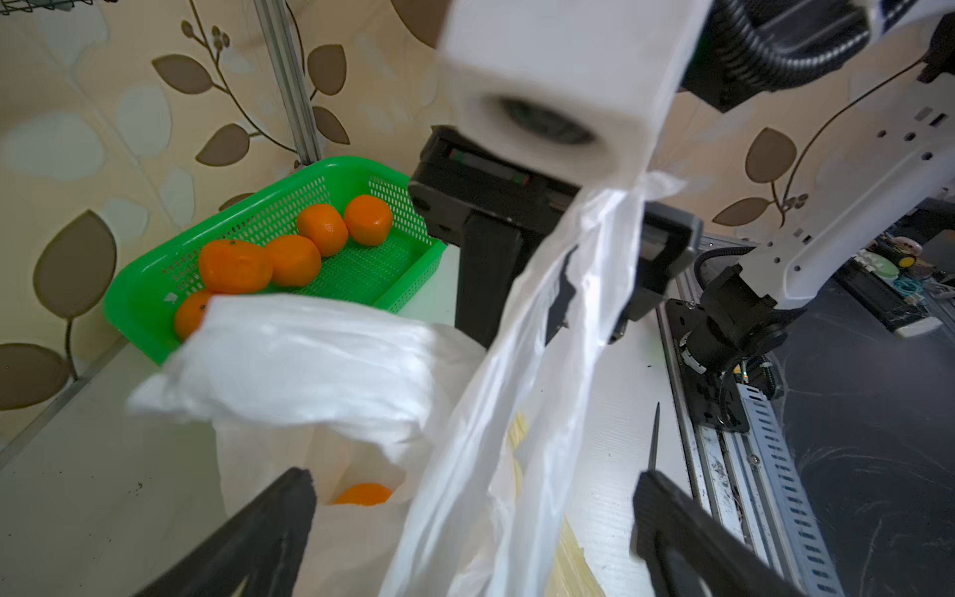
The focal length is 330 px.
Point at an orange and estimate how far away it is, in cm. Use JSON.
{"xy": [293, 251], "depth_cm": 45.8}
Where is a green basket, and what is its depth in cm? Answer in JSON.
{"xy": [376, 276], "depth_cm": 52.0}
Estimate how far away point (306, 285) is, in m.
0.492
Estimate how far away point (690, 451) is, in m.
0.400
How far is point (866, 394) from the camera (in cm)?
47.3
